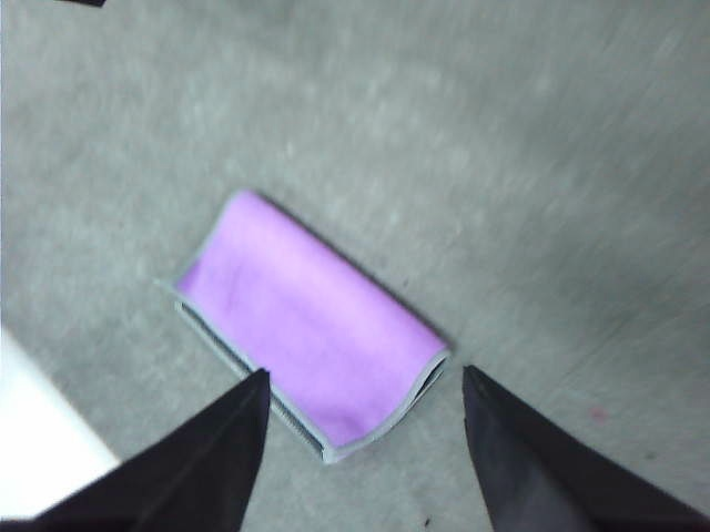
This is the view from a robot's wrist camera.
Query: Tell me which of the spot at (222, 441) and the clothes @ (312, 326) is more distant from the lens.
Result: The clothes @ (312, 326).
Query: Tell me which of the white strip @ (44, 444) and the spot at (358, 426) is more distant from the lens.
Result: The white strip @ (44, 444).
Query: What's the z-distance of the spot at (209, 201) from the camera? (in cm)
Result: Around 47.4 centimetres.
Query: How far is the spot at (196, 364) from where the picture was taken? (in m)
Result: Around 0.429 metres.
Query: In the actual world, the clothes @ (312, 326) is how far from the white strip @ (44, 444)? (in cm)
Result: Around 27.6 centimetres.
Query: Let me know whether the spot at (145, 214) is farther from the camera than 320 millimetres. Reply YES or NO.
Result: YES.
